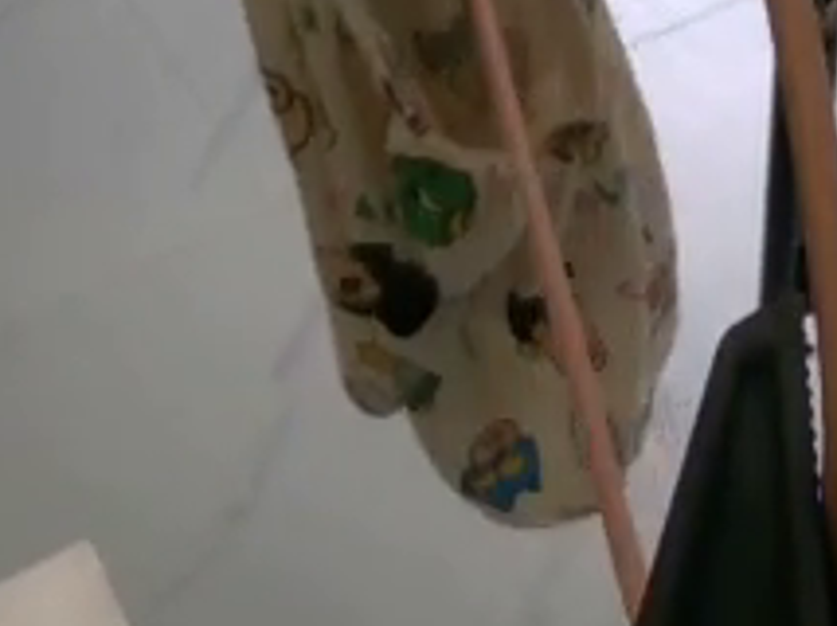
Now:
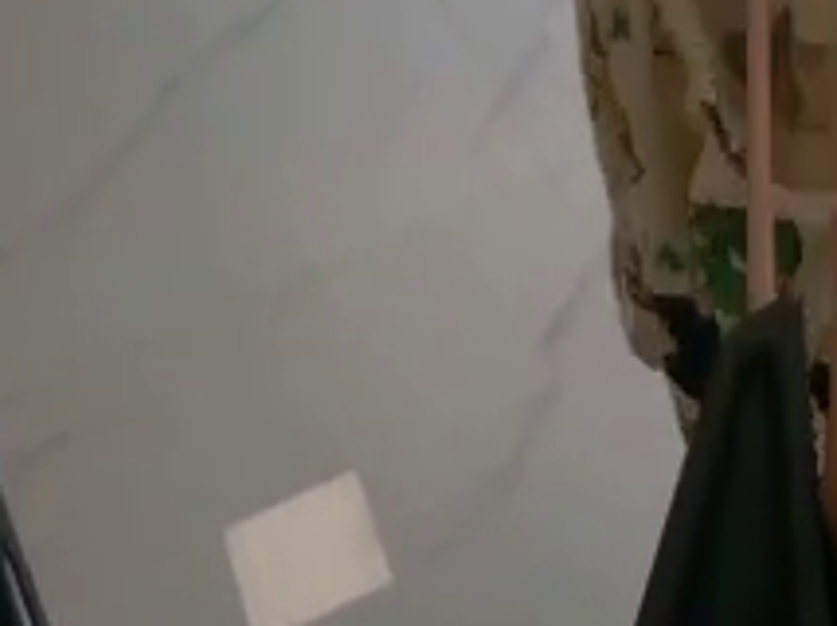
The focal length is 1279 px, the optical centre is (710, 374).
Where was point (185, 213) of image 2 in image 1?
out of view
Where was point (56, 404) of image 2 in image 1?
out of view
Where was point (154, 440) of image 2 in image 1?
out of view
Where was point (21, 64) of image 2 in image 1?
out of view
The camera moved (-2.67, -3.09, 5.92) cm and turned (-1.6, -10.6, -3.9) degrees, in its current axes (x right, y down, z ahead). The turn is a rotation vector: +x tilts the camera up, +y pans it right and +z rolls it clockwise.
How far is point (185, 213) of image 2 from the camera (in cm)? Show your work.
Same point in image 1: out of view, so can't triangulate
Depth ≈ 154.6 cm
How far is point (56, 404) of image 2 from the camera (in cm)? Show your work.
Same point in image 1: out of view, so can't triangulate
Depth ≈ 140.0 cm
